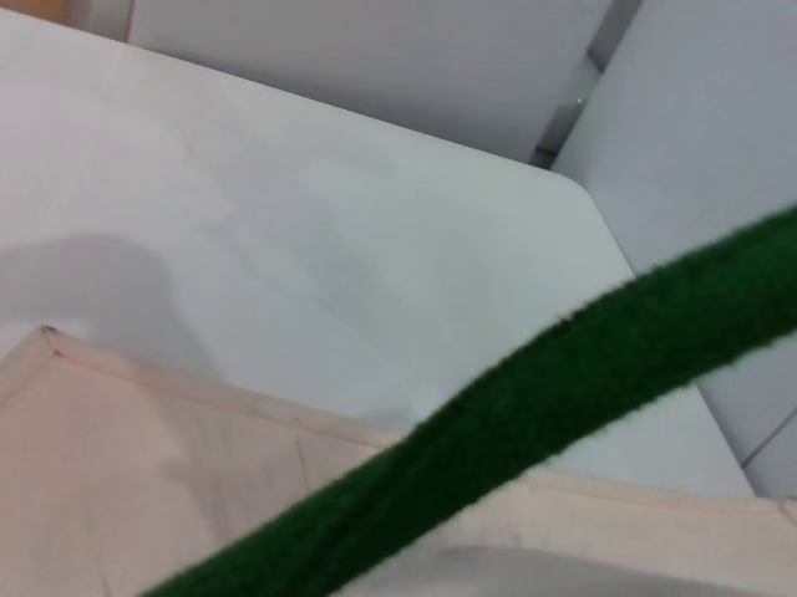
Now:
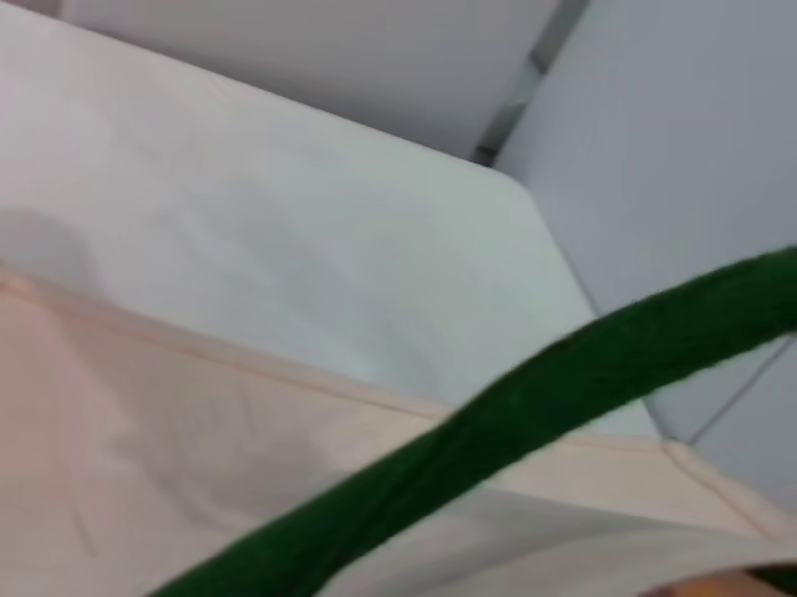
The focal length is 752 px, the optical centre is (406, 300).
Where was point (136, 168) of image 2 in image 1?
[202, 185]
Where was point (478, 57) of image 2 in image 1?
[534, 60]
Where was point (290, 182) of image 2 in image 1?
[348, 192]
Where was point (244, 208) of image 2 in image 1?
[304, 220]
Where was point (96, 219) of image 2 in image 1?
[165, 236]
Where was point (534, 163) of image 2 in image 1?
[594, 163]
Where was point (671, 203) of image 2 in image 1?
[734, 202]
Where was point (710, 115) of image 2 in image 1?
[773, 111]
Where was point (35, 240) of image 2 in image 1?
[109, 258]
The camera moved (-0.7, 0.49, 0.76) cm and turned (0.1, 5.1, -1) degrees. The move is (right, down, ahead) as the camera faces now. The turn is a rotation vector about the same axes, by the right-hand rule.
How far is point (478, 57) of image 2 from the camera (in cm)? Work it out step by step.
In image 1: (534, 60)
Lens distortion: small
With the camera's turn undone = (534, 60) rotated by (-0.1, -5.1, 1) degrees = (470, 66)
Disparity in y = 66 - 57 = 9 px, too small to triangulate
Depth: about 65.3 cm
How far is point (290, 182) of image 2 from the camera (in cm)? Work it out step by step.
In image 1: (348, 192)
Lens distortion: small
With the camera's turn undone = (348, 192) rotated by (-0.1, -5.1, 1) degrees = (282, 191)
Disparity in y = 191 - 182 = 9 px, too small to triangulate
Depth: about 49.9 cm
